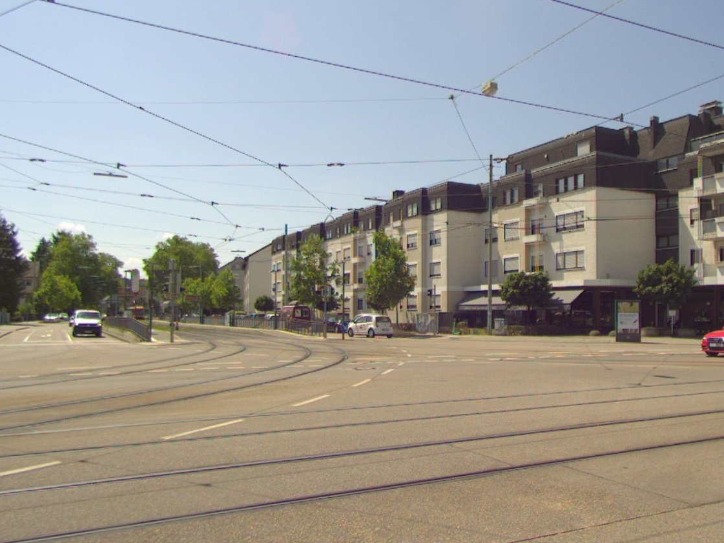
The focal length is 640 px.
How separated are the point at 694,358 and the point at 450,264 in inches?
1412

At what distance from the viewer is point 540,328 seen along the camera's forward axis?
42.0m

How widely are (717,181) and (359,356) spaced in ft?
101

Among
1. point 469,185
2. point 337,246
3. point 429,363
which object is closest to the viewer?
point 429,363

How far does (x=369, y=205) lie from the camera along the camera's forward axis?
224 feet

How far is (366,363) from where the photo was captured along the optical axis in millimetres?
17808

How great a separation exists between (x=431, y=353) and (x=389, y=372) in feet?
25.3

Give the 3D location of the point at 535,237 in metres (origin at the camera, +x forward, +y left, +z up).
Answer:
(48.31, -13.46, 2.50)

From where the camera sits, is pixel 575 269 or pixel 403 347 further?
pixel 575 269

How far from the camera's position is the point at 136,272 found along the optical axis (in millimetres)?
45218

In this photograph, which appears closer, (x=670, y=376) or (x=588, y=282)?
(x=670, y=376)

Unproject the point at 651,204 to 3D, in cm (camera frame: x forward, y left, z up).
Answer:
(4651, -2181, 488)

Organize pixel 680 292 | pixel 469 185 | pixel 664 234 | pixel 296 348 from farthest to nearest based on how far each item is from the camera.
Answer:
pixel 469 185, pixel 664 234, pixel 680 292, pixel 296 348

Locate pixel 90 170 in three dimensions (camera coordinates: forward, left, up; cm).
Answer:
(3402, 1386, 499)

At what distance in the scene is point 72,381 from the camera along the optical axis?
13.8m

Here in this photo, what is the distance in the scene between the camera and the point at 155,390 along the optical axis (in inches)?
480

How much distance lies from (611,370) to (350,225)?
56.3m

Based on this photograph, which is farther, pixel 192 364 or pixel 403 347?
pixel 403 347

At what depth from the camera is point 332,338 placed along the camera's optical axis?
114 feet

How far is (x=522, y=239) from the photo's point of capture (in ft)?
163

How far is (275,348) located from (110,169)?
1521 cm

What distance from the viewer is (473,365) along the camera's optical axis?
16612mm

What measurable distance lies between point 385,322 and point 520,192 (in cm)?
1718
